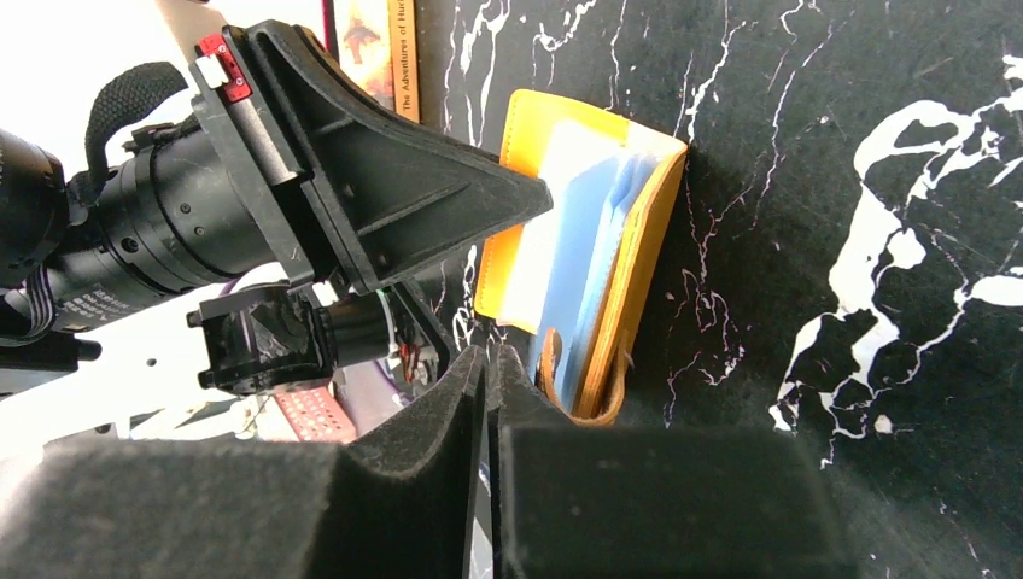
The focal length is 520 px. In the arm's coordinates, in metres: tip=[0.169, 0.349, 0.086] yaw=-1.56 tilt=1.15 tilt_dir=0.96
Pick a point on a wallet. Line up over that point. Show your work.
Wallet: pixel (591, 340)
Where the gripper would land: (668, 313)
Offset right in the picture ≈ 0.020 m (measured in the arm's xy plane; from this camera angle, the point appears left of the landing spot)
Offset up in the picture ≈ 0.008 m (measured in the arm's xy plane; from this camera angle, the point appears below the landing spot)
Picture right, in the arm's axes = (cos(yaw), sin(yaw)) = (cos(-1.56), sin(-1.56)) = (0.011, -1.000)
Picture up, in the arm's axes = (-sin(yaw), cos(yaw)) = (1.000, 0.011)
Move = offset right × picture right + offset up × picture up = 0.020 × (0.011, -1.000) + 0.008 × (1.000, 0.011) = (0.008, -0.020) m
New position = tip + move = (0.169, 0.349) + (0.008, -0.020) = (0.177, 0.329) m
Length of the move = √(0.008² + (-0.020)²) = 0.022 m
Lined up already (within 0.02 m)? 0.022 ≥ 0.02, so no
